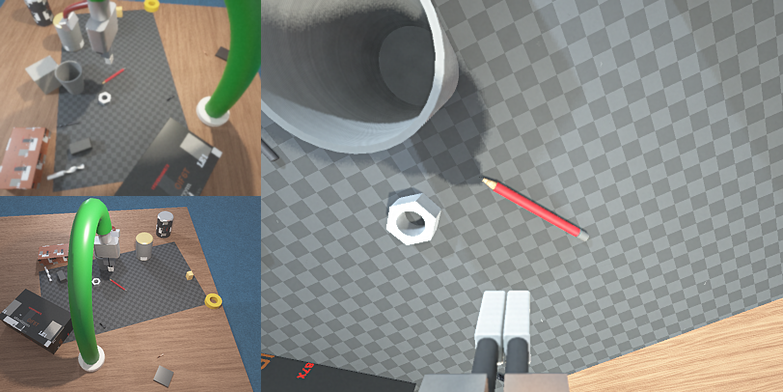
In the comparison between the pen at pixel (x=536, y=209) and the cup at pixel (x=331, y=36), the closer to the camera is the cup.
In the comparison between the nut at pixel (x=409, y=228) and the point at (x=691, y=324), the closer to the camera is the nut at pixel (x=409, y=228).
In the comparison between the point at (x=690, y=256) and the point at (x=738, y=69), the closer to the camera is the point at (x=738, y=69).
In the comparison between the point at (x=575, y=268) and the point at (x=417, y=208), the closer to the camera is the point at (x=417, y=208).
The distance between the lens and the point at (x=650, y=284) is 10 inches.
Along the camera's viewing axis, the point at (x=392, y=314) is 10 inches out.
In the real scene, the nut at pixel (x=409, y=228) and the point at (x=575, y=268) are separated by 6 inches, point to point.
The vector from the pen at pixel (x=536, y=209) to the cup at pixel (x=331, y=36) has a length of 6 inches.
